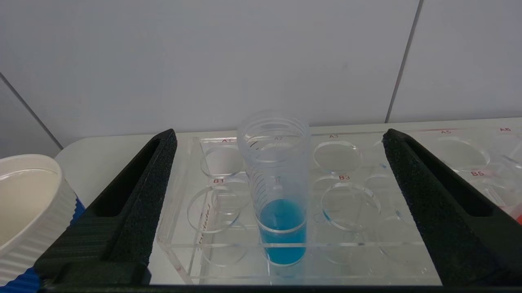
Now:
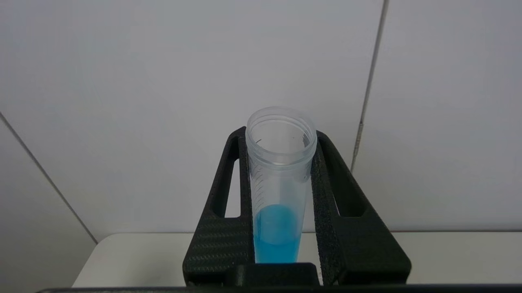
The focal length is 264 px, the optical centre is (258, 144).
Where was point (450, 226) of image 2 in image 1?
out of view
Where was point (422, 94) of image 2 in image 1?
out of view
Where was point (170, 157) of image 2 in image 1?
out of view
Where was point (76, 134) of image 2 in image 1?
out of view
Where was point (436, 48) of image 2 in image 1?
out of view
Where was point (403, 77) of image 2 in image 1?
out of view
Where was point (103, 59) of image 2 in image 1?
out of view
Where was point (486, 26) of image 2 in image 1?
out of view
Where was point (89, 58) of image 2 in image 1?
out of view
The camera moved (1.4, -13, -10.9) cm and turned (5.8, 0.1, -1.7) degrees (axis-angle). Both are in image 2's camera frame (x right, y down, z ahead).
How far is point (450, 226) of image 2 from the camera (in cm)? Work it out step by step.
Same point in image 1: out of view, so can't triangulate
Estimated depth: about 41.1 cm
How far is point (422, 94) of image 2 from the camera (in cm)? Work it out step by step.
Same point in image 1: out of view, so can't triangulate
Estimated depth: about 27.3 cm
